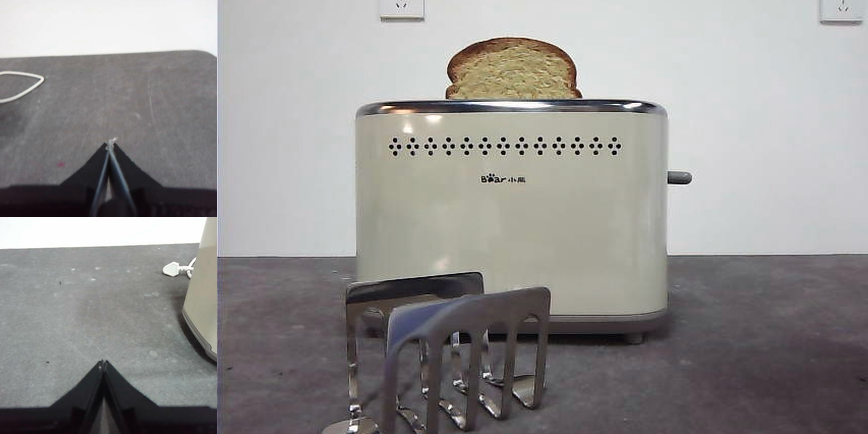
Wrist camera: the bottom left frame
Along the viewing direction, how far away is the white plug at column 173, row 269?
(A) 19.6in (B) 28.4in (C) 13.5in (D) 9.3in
A
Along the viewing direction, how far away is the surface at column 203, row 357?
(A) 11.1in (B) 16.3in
A
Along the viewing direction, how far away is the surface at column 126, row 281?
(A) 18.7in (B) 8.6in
A
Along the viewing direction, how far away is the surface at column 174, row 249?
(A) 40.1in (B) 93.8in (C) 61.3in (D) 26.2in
D
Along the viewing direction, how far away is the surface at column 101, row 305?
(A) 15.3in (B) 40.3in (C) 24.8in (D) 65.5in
A
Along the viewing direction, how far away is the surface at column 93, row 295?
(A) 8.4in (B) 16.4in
B
